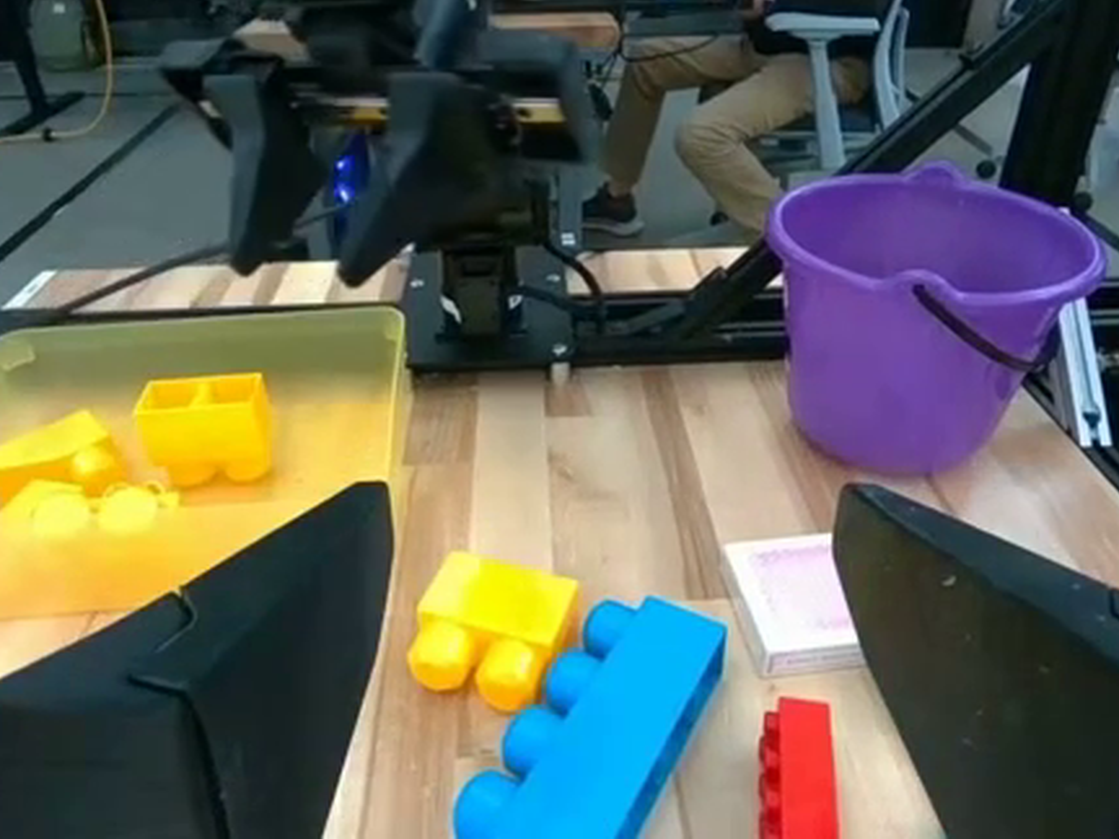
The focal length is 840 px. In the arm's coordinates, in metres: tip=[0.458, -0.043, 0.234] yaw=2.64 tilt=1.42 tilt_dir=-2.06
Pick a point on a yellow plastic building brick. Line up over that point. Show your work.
Yellow plastic building brick: pixel (498, 607)
Where the gripper would land: below the image
Gap right in the image ≈ -0.040 m
Gap up in the image ≈ 0.188 m
Image right, in the arm's axes = (cos(yaw), sin(yaw)) = (cos(2.64), sin(2.64)) = (-0.877, 0.481)
Image up, in the arm's axes = (-sin(yaw), cos(yaw)) = (-0.481, -0.877)
Move = gap right * image right + gap up * image up = -0.040 * (-0.877, 0.481) + 0.188 * (-0.481, -0.877) = (-0.055, -0.184) m
Goal = tip + move = (0.458, -0.043) + (-0.055, -0.184) = (0.403, -0.227) m
Distance to move = sqrt((-0.055)^2 + (-0.184)^2) = 0.192 m
Lined up before moving (within 0.02 m)? 0.192 >= 0.02, so no
